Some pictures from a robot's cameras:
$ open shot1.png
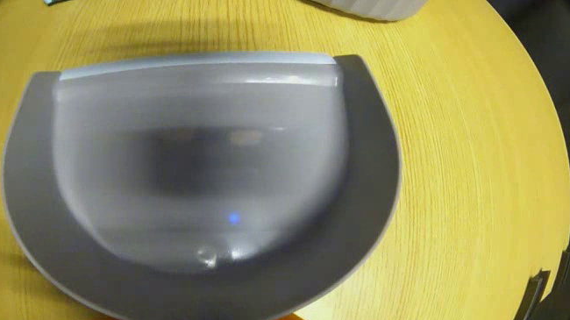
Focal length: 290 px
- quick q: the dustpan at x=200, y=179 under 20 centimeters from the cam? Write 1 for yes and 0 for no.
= 1
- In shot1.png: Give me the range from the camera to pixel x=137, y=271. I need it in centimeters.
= 11.2
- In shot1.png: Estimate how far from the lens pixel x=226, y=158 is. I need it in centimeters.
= 14.5
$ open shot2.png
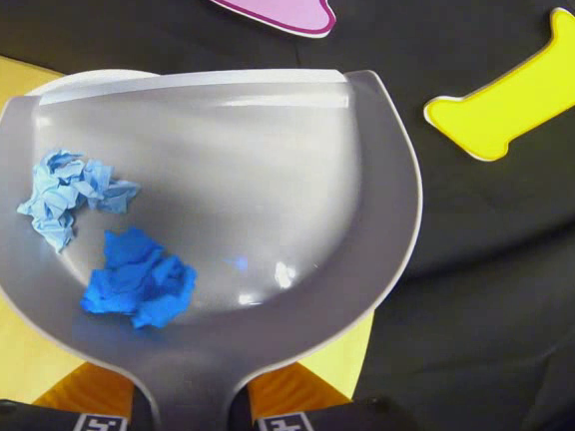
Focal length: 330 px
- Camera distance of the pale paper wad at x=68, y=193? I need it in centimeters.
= 12.2
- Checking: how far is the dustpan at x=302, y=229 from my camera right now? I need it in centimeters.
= 14.5
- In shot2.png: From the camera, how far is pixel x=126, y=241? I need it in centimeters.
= 12.6
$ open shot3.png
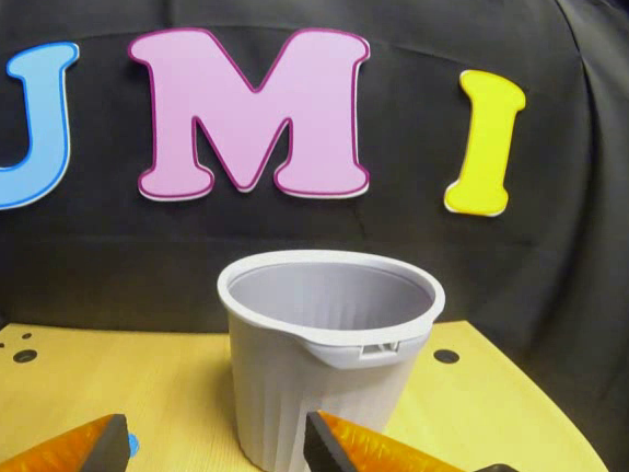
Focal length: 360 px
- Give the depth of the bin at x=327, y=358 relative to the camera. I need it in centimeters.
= 22.9
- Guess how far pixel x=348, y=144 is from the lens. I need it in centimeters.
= 53.4
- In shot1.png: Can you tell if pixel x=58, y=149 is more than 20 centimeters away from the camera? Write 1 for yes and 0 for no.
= 0
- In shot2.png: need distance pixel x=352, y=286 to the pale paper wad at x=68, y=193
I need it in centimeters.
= 13.4
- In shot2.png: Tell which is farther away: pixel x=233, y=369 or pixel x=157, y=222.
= pixel x=157, y=222
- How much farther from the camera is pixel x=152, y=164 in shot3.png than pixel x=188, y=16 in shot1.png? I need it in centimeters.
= 30.6
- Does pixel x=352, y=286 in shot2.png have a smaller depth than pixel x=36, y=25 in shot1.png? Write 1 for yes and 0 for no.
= 1
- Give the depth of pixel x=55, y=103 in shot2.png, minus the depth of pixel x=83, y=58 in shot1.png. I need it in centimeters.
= -2.2
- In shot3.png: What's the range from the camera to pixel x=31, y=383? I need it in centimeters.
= 39.2
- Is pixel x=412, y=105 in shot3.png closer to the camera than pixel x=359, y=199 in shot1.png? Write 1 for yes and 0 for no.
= 0
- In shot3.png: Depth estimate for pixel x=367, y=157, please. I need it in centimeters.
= 54.9
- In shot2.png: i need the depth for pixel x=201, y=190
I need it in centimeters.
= 14.0
